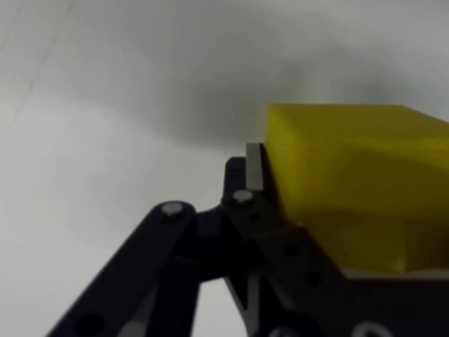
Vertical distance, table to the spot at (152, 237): 97 mm
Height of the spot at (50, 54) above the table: 0 mm
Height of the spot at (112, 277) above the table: 111 mm
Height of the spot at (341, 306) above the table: 132 mm
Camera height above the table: 200 mm
